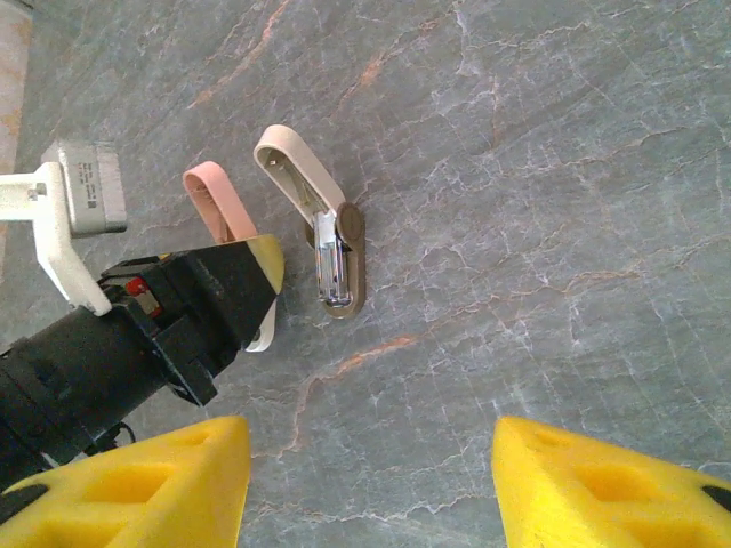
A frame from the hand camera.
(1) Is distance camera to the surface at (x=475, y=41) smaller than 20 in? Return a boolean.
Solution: True
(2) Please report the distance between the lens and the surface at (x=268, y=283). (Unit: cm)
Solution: 24.7 cm
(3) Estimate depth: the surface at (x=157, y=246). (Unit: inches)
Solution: 15.0 in
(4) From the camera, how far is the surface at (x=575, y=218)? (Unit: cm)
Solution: 20.6 cm
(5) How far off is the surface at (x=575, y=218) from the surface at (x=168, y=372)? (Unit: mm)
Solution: 205 mm
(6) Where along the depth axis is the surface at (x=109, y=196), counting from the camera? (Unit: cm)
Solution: 20.5 cm
